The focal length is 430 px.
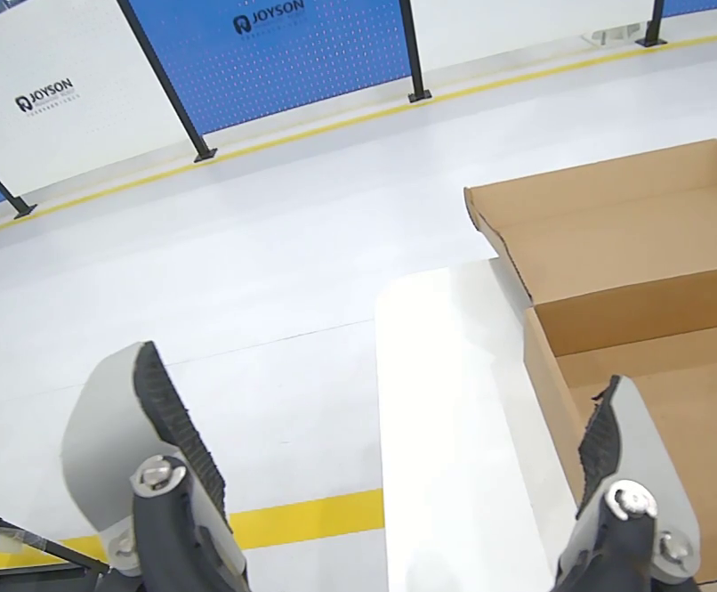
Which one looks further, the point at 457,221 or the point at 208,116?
the point at 208,116

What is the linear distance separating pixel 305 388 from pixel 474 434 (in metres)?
1.05

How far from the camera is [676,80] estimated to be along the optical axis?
2225 millimetres

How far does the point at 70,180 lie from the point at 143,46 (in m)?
1.14

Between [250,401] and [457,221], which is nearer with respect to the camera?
[250,401]

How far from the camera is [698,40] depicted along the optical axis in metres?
2.55

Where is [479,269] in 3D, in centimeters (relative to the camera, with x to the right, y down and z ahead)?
(14.3, -3.2, 50.6)

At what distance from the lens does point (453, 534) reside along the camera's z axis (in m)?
0.28

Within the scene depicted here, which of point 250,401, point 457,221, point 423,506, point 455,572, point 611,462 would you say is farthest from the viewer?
point 457,221

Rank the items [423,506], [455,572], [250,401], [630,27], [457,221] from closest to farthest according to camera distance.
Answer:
[455,572] → [423,506] → [250,401] → [457,221] → [630,27]

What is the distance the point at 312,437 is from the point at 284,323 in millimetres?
522

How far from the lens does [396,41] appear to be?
8.872 feet

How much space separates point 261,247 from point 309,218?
270 millimetres

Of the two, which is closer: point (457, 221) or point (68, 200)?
point (457, 221)

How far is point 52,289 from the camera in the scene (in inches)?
88.67

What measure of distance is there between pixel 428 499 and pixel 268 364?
1.22 meters

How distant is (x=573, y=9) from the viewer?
2.54 metres

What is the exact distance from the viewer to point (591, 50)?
2.74 m

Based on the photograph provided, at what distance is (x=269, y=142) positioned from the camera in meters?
2.98

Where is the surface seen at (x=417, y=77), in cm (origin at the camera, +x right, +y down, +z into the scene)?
(37.1, -135.4, 280.6)

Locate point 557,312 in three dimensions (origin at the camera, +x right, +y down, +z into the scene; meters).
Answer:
(0.160, 0.013, 0.335)

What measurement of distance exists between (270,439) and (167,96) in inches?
101.42

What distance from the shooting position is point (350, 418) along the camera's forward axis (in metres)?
1.21
